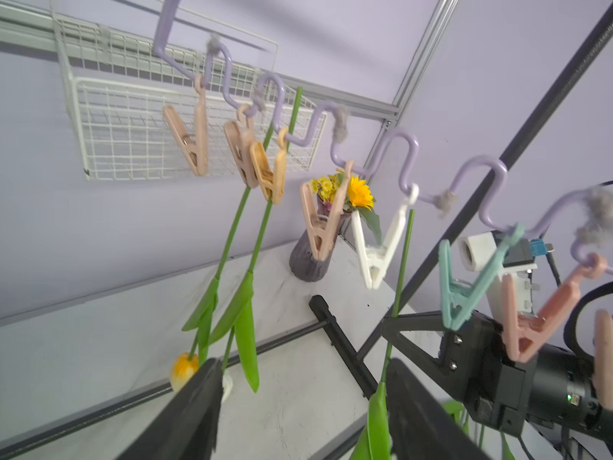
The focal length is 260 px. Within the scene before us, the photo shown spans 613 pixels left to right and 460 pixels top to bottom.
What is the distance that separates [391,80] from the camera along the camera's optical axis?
2.132ft

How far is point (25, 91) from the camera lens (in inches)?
11.14

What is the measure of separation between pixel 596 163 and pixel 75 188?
2.882ft

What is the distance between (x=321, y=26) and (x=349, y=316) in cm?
56.4

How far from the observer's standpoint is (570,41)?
0.47 metres

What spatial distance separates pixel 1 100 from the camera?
27.6cm

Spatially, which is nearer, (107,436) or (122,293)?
(107,436)

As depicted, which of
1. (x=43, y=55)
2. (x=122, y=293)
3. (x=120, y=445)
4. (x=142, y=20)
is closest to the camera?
(x=43, y=55)

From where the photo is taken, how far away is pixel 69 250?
16.27 inches

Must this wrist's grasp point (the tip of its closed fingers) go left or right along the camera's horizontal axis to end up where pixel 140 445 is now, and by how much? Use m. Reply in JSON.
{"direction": "left", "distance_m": 0.038}

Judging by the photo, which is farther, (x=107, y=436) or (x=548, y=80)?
(x=548, y=80)

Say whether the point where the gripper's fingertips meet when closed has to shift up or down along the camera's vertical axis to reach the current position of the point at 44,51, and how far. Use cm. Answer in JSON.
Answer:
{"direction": "up", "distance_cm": 22.7}

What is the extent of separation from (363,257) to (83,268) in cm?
49.6

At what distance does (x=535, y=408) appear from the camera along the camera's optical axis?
19.9 centimetres

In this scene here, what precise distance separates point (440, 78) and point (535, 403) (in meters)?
0.67

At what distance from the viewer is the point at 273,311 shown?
1.859 ft

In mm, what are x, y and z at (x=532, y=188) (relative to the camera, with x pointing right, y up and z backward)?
(482, 84, -547)

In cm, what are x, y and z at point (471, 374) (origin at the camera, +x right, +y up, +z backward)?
(13.7, -11.2, -21.6)

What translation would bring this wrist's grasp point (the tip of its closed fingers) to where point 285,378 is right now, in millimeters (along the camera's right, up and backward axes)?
(-39, -200, -371)

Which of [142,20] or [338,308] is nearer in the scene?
[142,20]

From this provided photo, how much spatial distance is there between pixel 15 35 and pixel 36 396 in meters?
0.40

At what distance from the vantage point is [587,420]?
0.19 m

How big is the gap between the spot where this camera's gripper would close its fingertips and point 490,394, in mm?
184

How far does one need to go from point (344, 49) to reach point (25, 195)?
22.06 inches

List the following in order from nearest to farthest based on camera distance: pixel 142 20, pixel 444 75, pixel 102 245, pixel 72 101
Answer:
1. pixel 72 101
2. pixel 142 20
3. pixel 102 245
4. pixel 444 75

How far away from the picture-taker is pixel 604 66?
448mm

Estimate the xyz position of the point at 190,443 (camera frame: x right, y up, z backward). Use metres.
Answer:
(-0.031, -0.054, -0.071)
